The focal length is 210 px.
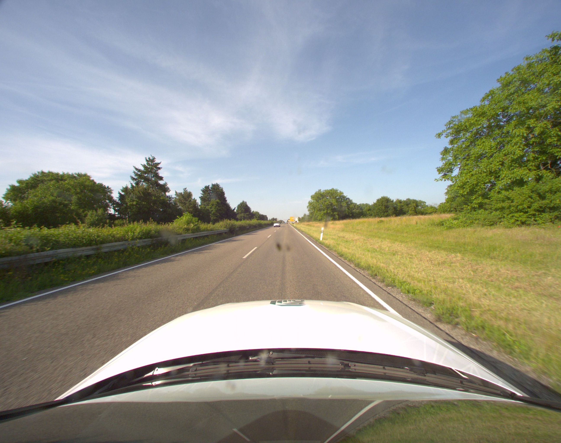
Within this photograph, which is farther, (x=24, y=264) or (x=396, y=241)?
(x=396, y=241)

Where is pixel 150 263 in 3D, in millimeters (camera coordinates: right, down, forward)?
(-5199, 1651, 8125)

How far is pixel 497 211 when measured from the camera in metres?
12.7

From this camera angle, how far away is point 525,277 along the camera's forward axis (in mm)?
5287

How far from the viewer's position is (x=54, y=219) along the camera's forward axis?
2318 centimetres

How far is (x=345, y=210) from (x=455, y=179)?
1699 inches

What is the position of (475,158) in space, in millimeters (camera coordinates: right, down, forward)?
(14563, -4616, 15964)

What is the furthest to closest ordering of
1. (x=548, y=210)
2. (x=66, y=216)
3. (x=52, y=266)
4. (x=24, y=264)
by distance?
(x=66, y=216) > (x=548, y=210) > (x=52, y=266) > (x=24, y=264)

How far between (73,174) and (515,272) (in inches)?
2110

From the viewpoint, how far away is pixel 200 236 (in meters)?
16.7

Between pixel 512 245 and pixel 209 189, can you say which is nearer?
pixel 512 245

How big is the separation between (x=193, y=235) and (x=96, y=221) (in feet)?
78.4

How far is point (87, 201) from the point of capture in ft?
112

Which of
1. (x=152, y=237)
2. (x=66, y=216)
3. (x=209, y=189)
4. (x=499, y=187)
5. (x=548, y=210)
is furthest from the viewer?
(x=209, y=189)

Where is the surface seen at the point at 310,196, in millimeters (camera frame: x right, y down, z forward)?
(7499, -6679, 60251)

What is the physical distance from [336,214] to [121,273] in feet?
186

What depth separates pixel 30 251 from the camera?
5477mm

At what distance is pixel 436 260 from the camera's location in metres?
7.89

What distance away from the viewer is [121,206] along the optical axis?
3686 centimetres

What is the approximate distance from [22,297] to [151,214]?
134 ft

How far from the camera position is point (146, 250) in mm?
9340

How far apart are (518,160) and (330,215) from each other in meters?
48.4

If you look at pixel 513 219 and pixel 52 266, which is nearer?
pixel 52 266
